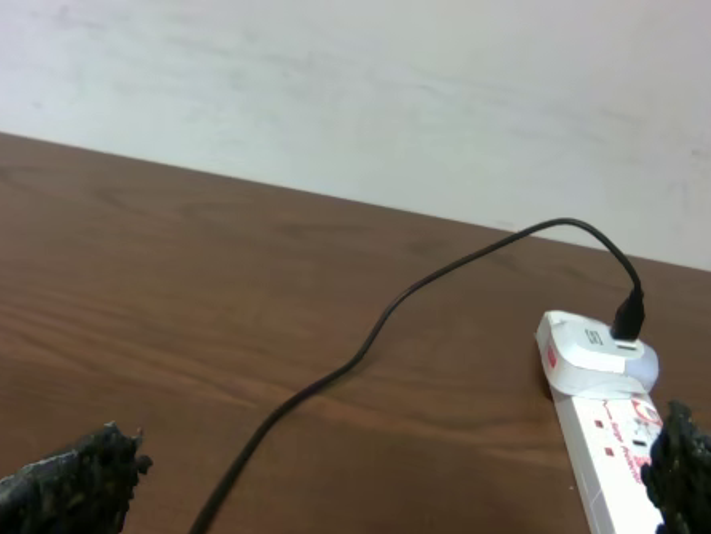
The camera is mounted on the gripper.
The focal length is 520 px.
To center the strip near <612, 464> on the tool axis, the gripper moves 13 centimetres to the right and 14 centimetres down.
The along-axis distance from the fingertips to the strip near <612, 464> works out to 15 centimetres.
